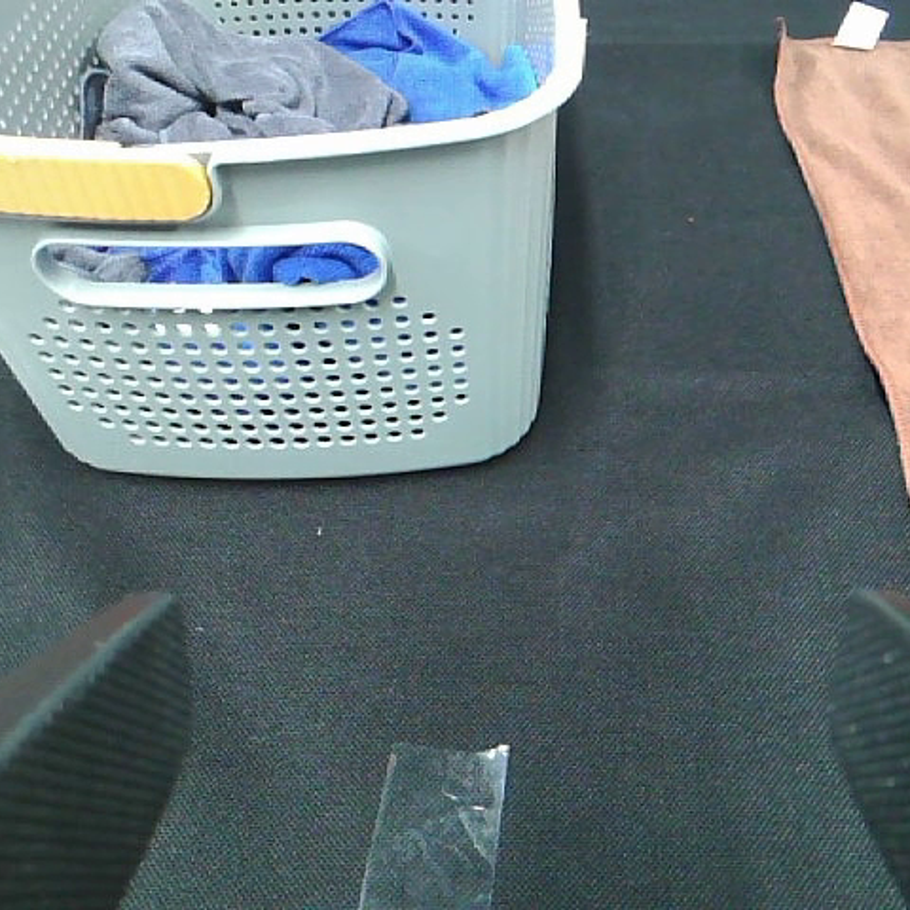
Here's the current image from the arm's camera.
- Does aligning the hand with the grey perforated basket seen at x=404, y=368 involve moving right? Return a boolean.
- False
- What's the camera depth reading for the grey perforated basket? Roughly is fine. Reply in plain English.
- The camera is 0.37 meters from the grey perforated basket.
